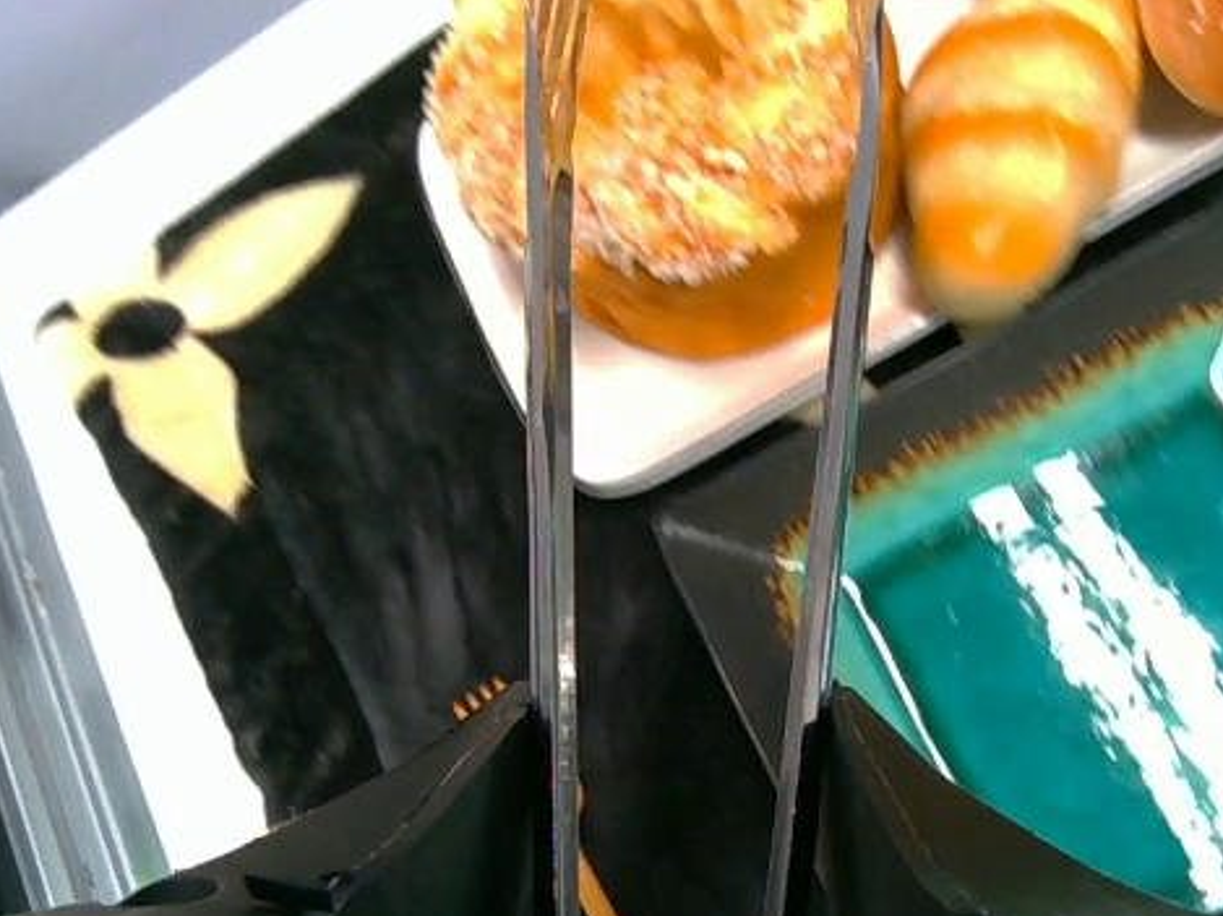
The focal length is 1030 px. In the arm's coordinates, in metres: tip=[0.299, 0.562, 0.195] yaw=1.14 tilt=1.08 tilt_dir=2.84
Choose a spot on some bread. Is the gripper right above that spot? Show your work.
Bread: at (1023, 100)
Going straight down, the gripper lands at: (827, 741)
Gap right in the image ~ 0.060 m
Gap up in the image ~ 0.157 m
Image right, in the arm's axes = (cos(yaw), sin(yaw)) = (cos(1.14), sin(1.14)) = (0.418, 0.909)
Image up, in the arm's axes = (-sin(yaw), cos(yaw)) = (-0.909, 0.418)
Move = gap right * image right + gap up * image up = 0.060 * (0.418, 0.909) + 0.157 * (-0.909, 0.418) = (-0.118, 0.120) m
Goal = tip + move = (0.299, 0.562) + (-0.118, 0.120) = (0.181, 0.682) m
Distance to move = sqrt((-0.118)**2 + 0.120**2) = 0.168 m
Lined up (within 0.02 m)? 0.168 >= 0.02, so no
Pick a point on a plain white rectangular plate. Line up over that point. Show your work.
Plain white rectangular plate: at (653, 413)
Going straight down, the gripper lands at: (827, 741)
Gap right in the image ~ -0.049 m
Gap up in the image ~ 0.096 m
Image right, in the arm's axes = (cos(yaw), sin(yaw)) = (cos(1.14), sin(1.14)) = (0.418, 0.909)
Image up, in the arm's axes = (-sin(yaw), cos(yaw)) = (-0.909, 0.418)
Move = gap right * image right + gap up * image up = -0.049 * (0.418, 0.909) + 0.096 * (-0.909, 0.418) = (-0.108, -0.004) m
Goal = tip + move = (0.299, 0.562) + (-0.108, -0.004) = (0.191, 0.558) m
Distance to move = sqrt((-0.108)**2 + (-0.004)**2) = 0.108 m
Already lined up (within 0.02 m)? 0.108 >= 0.02, so no
